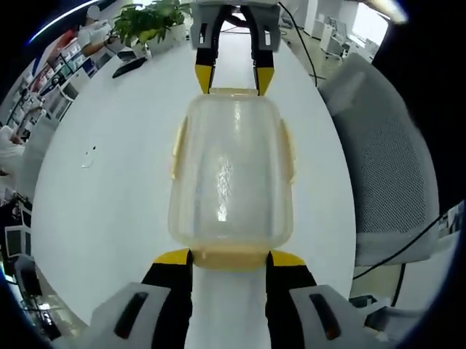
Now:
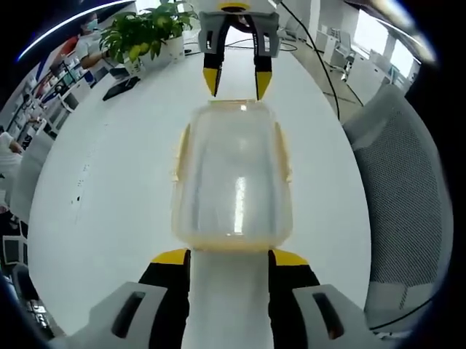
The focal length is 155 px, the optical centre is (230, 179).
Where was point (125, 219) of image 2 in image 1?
[139, 150]
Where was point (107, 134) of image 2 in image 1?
[121, 100]
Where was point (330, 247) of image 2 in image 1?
[303, 164]
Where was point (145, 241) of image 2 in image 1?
[155, 161]
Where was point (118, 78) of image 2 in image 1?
[124, 60]
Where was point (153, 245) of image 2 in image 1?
[162, 163]
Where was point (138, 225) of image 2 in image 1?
[150, 151]
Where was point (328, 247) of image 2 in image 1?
[302, 164]
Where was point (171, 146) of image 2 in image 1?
[178, 100]
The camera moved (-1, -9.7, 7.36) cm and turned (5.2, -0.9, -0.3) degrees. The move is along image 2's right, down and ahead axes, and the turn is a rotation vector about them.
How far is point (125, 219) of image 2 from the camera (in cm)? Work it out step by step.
In image 1: (139, 150)
Lens distortion: too large to triangulate
Depth ≈ 19.5 cm
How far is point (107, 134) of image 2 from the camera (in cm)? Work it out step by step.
In image 1: (121, 100)
Lens distortion: too large to triangulate
Depth ≈ 28.9 cm
